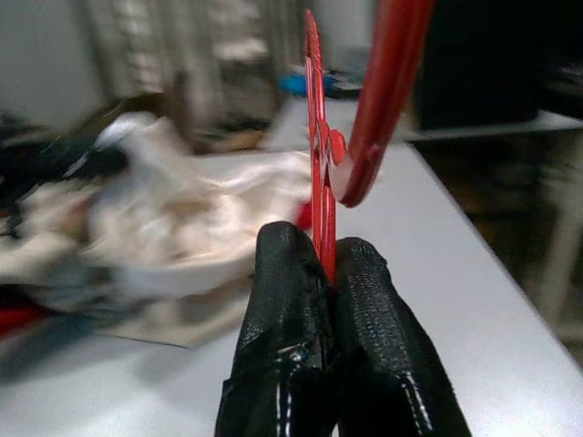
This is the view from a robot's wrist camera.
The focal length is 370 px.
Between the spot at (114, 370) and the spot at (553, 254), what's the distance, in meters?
1.142 m

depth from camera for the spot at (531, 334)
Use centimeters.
27.3 cm

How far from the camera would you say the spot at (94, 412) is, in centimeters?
24.3 cm

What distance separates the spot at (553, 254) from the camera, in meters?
1.025 m

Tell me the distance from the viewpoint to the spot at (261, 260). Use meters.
0.074 m

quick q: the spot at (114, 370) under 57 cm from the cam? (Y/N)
Y

